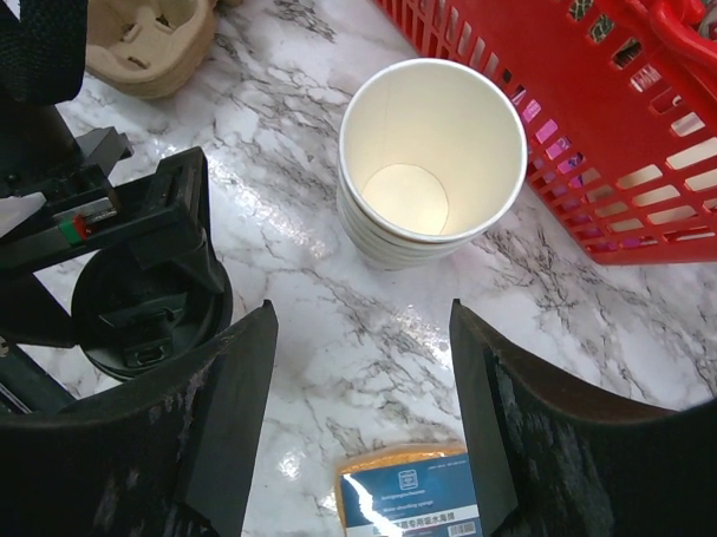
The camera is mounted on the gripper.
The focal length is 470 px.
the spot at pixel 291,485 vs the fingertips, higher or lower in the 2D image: lower
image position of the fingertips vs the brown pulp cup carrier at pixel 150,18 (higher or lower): lower
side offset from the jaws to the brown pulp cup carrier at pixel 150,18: left: 0.192 m
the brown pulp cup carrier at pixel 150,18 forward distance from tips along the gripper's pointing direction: 0.337 m
